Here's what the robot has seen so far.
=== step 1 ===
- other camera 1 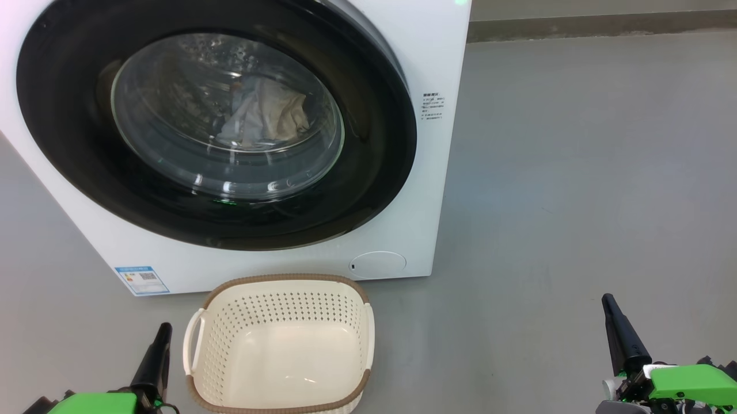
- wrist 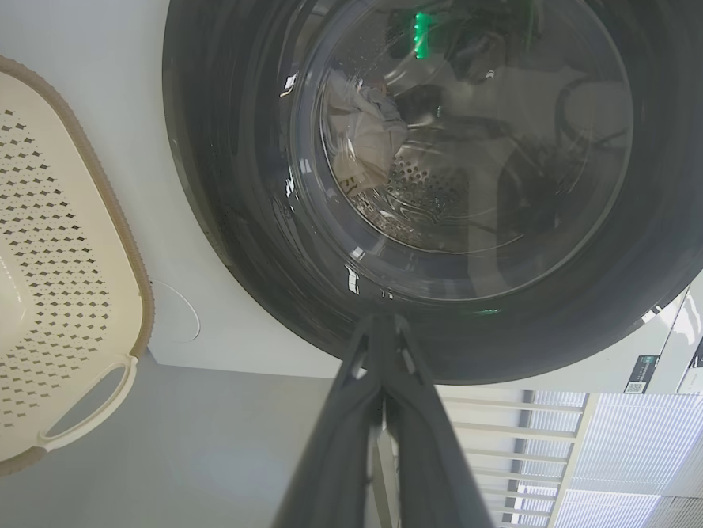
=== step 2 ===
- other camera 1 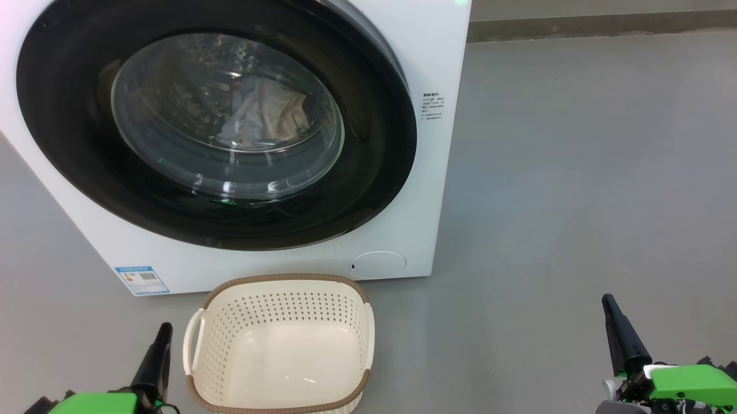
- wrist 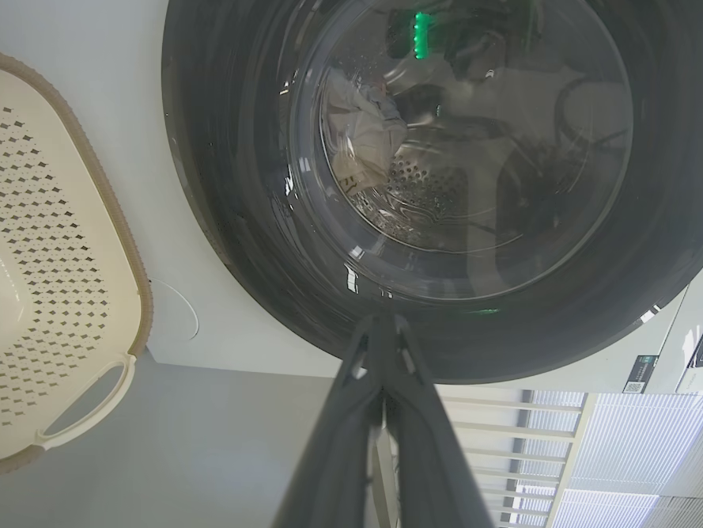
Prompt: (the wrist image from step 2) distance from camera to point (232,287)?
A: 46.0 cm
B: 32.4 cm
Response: A: 46.0 cm

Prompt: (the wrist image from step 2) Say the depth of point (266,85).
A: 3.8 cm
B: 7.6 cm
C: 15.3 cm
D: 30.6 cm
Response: D: 30.6 cm

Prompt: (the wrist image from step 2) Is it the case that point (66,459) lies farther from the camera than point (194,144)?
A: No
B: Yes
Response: B: Yes

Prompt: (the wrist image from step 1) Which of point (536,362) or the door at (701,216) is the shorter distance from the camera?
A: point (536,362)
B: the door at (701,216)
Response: B: the door at (701,216)

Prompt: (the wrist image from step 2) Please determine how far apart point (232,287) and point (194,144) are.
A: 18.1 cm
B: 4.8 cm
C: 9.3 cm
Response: A: 18.1 cm

